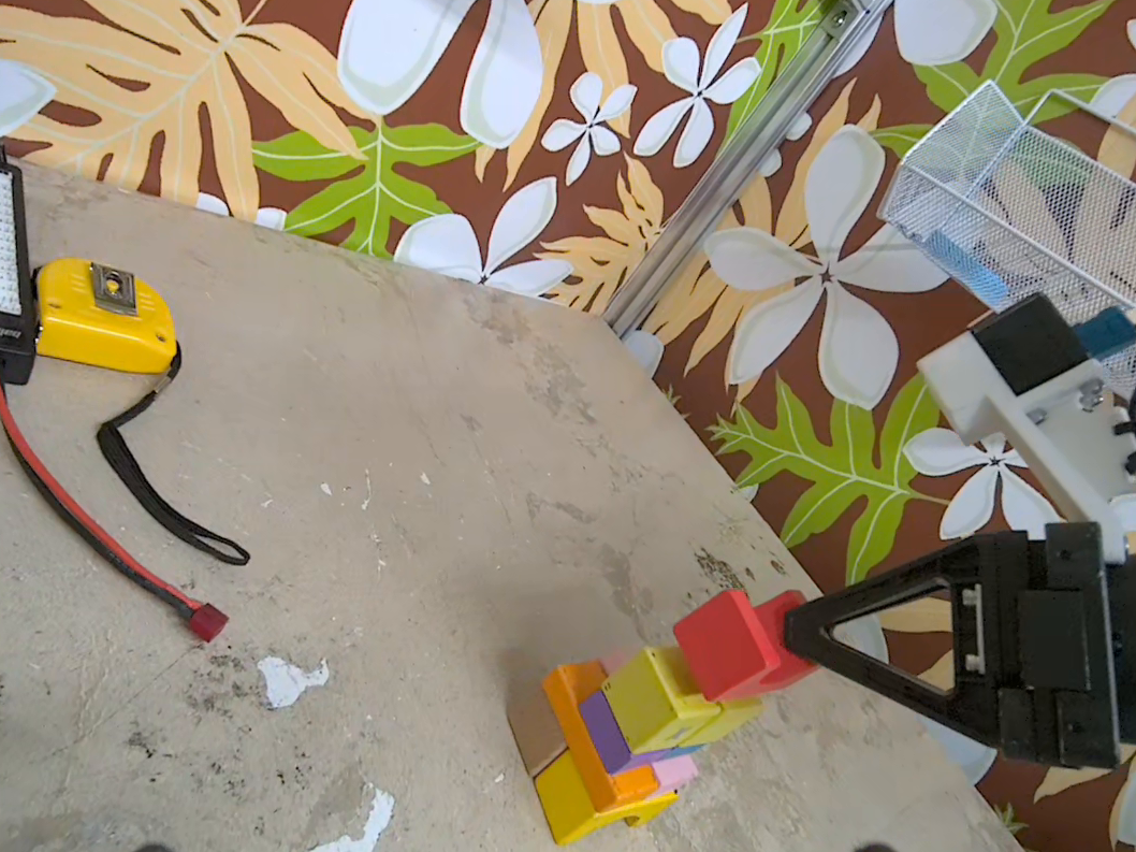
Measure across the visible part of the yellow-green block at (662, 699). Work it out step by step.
Physical size ≈ 3.5 cm
Edges: (621, 729), (693, 678)
Size in pixels = sqrt((693 - 621)^2 + (729 - 678)^2) = 88 px
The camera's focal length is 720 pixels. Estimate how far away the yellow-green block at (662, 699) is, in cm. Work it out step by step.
Depth = focal length * physical size / size in pixels = 720 * 3.5 / 88 = 28.6 cm
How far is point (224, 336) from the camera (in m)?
0.410
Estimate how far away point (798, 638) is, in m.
0.282
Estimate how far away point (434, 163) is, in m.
0.604
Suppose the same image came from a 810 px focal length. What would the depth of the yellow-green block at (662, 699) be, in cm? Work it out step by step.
Depth = focal length * physical size / size in pixels = 810 * 3.5 / 88 = 32.2 cm
